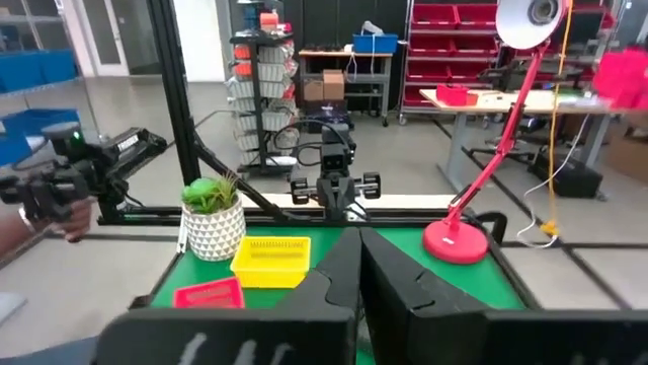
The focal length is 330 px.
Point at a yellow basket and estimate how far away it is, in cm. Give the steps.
Pixel: (279, 273)
Edges: (232, 262), (309, 262)
Span in the image = 309 − 232 = 77 px
Physical span ≈ 15.7 cm
Depth = focal length × physical span / span in the image = 330 × 15.7 / 77 = 67.3 cm
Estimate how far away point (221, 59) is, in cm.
481.1
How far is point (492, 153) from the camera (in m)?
3.077
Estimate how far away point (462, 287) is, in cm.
65.4
